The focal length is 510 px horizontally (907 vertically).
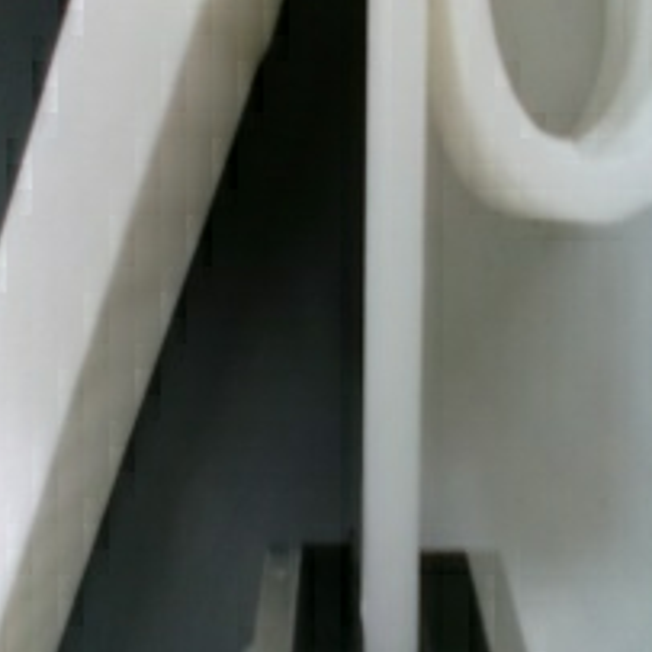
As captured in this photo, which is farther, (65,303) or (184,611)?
(184,611)

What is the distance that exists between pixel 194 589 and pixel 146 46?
0.244ft

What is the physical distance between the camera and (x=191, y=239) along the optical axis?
11.5 centimetres

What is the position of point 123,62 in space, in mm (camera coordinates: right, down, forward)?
(-34, -25, 88)

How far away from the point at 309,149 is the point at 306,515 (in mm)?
48

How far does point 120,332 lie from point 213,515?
36 millimetres

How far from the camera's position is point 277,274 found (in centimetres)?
11.6

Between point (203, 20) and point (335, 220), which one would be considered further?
point (335, 220)

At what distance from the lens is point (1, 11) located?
0.12 meters

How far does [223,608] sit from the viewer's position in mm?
125

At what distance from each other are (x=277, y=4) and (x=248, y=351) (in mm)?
44

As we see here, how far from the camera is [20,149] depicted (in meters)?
0.13

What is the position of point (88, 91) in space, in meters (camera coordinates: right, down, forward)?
(-0.041, -0.023, 0.089)

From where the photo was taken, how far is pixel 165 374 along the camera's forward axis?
0.406ft

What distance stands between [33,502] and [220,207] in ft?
0.16

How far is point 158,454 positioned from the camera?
126 mm

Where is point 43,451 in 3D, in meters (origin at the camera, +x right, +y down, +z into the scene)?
(-0.053, 0.013, 0.097)

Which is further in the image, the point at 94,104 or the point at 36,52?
the point at 36,52

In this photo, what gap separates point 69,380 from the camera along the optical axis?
3.74 inches

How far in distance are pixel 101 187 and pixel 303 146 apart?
42mm

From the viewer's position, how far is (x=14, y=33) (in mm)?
125
